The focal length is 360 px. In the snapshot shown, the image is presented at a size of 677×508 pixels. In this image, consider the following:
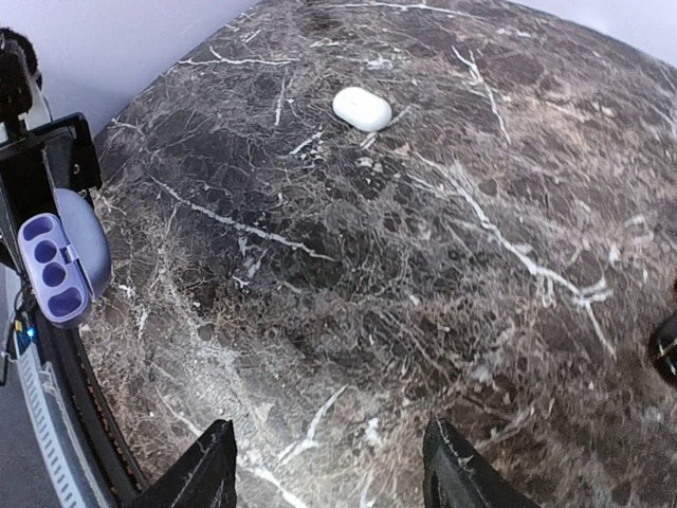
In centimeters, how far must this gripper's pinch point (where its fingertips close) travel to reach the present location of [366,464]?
13.9

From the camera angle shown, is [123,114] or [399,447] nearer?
[399,447]

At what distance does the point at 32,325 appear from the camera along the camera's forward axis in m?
0.363

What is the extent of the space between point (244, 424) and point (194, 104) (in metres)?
0.425

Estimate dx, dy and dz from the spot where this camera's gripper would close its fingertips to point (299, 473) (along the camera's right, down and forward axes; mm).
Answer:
(-19, 94, 119)

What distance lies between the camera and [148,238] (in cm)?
35.8

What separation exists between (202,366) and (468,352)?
20.0 centimetres

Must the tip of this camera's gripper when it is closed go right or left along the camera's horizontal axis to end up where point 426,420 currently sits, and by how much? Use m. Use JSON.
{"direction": "right", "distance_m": 0.062}

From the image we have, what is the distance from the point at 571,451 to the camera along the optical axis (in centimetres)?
16.7

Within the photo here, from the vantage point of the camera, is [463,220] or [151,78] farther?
[151,78]

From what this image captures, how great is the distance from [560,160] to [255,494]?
0.354m

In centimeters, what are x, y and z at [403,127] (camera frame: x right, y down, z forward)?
(7.1, -12.0, 32.4)

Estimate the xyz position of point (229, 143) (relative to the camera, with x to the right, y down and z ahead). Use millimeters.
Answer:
(-113, -127, 390)

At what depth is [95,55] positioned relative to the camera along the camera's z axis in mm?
490

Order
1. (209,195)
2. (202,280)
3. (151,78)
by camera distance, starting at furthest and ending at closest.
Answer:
(151,78) → (209,195) → (202,280)

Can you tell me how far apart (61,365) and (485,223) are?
0.445 meters

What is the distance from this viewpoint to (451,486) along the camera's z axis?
73mm

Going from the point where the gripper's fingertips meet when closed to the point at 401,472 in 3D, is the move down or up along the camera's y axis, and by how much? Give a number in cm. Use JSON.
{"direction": "down", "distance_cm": 8.4}

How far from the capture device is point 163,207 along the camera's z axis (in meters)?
0.373

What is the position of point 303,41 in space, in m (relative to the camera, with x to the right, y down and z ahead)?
(-0.037, -0.306, 0.460)

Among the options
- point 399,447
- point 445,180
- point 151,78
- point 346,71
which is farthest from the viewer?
point 151,78

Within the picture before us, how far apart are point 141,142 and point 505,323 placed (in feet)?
1.652

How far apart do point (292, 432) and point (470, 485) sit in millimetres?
190

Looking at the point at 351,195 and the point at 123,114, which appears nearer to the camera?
the point at 351,195

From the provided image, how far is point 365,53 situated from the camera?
15.80 inches

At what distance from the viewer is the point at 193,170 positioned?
1.270 ft

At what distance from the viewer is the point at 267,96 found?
41.3cm
